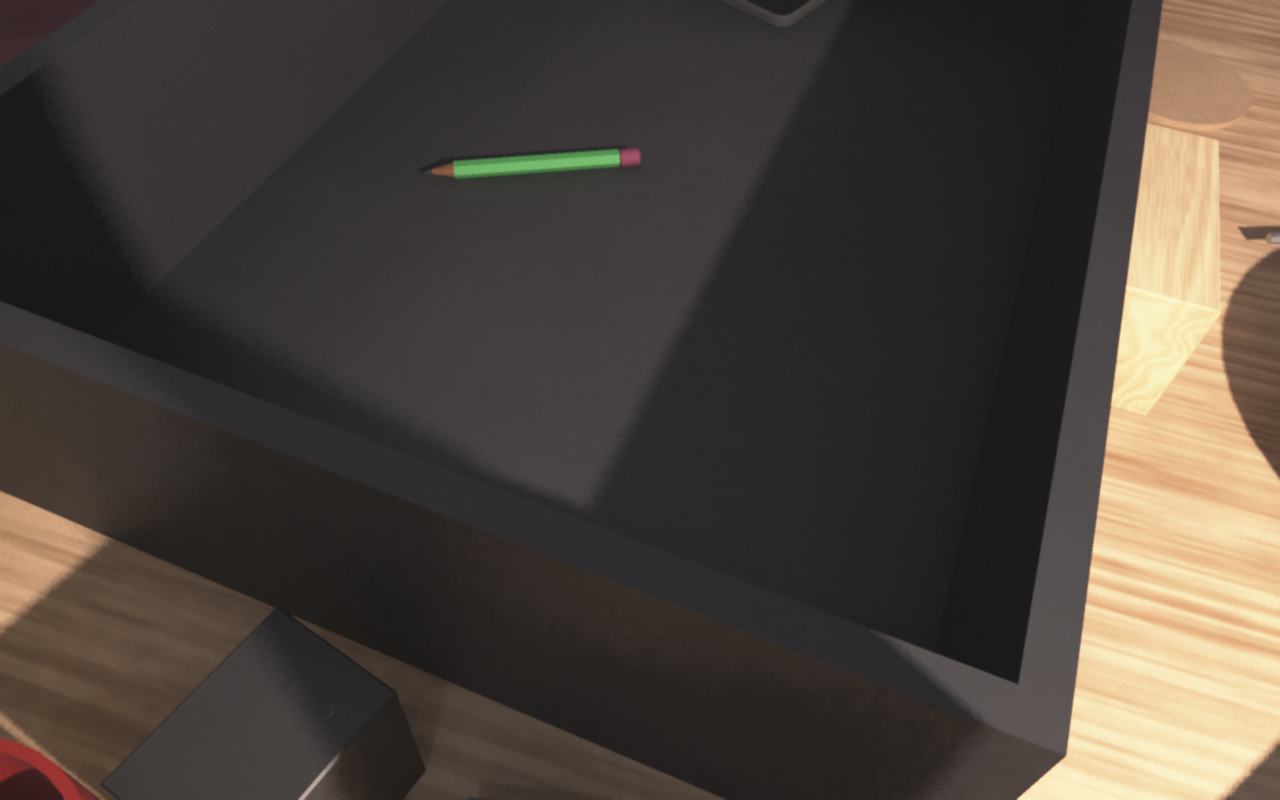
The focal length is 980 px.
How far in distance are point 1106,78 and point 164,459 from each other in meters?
0.402

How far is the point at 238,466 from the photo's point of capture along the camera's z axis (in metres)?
0.280

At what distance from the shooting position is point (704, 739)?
296mm

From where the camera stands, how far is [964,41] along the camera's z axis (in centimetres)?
62.0

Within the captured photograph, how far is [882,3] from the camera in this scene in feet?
2.113

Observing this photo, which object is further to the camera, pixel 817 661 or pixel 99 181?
pixel 99 181

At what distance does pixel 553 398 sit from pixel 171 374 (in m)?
0.177

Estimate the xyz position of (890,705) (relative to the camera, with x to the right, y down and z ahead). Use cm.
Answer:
(6.0, 7.3, 23.5)

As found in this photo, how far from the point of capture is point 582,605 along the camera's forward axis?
0.260m

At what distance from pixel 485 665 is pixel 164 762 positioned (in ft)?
0.321

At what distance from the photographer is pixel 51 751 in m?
0.328

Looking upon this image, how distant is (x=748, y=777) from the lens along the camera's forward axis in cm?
30.5

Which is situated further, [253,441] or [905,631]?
[905,631]

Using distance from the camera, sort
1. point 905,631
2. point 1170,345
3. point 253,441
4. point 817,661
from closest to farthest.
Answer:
point 817,661 < point 253,441 < point 905,631 < point 1170,345

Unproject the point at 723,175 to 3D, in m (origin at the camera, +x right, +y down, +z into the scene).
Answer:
(0.045, -0.120, 0.526)

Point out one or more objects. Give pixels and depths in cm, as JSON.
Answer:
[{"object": "pencil", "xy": [539, 163], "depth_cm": 51.5}]

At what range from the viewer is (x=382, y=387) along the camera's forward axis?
426 mm

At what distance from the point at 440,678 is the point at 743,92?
38.2 cm
